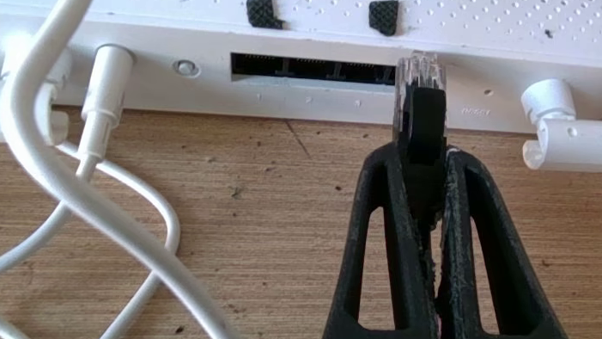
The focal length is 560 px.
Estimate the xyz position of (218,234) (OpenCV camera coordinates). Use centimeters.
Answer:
(-2.1, 1.7, 14.7)

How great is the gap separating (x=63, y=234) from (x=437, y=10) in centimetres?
11.1

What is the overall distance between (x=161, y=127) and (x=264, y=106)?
30 mm

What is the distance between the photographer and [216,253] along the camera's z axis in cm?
14.4

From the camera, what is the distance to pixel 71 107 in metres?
0.16

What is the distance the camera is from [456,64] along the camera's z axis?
0.479 feet

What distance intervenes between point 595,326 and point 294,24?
4.36 inches

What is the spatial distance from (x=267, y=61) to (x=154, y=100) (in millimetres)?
34

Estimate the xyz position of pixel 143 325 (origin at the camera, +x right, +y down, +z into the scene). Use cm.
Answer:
(-3.6, 3.6, 13.3)

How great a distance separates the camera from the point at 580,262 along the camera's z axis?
0.482ft

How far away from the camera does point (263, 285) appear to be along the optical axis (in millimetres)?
140

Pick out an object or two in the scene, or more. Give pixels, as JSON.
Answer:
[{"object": "ethernet cable", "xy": [419, 111]}]

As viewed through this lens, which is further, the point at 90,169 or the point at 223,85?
the point at 223,85

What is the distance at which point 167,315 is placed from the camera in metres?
0.14

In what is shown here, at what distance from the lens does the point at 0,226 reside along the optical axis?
0.474 feet

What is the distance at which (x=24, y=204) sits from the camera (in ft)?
0.48

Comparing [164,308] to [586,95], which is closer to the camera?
[164,308]
